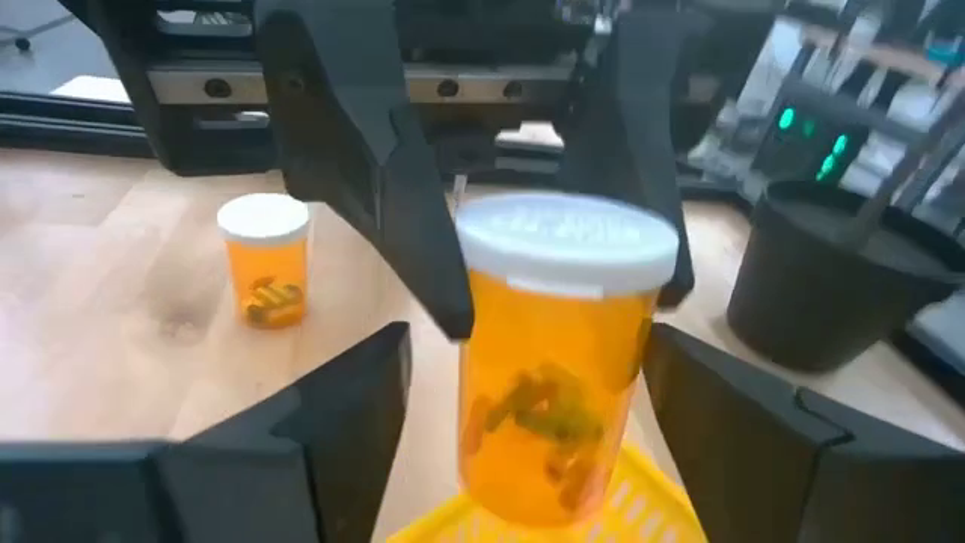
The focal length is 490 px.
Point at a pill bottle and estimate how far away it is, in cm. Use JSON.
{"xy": [557, 379], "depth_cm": 9.6}
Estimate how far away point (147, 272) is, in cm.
30.6
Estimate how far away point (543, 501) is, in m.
0.11
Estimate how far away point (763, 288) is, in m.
0.32
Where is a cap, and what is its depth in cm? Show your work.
Pixel: (567, 245)
Endpoints: (462, 245), (677, 245)
Apparent size = 677 - 462 = 215 px
Real size ≈ 4.3 cm
Distance from the camera = focal length · real size / apparent size = 490 · 4.3 / 215 = 9.8 cm
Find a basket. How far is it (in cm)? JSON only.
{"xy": [634, 506], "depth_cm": 18.8}
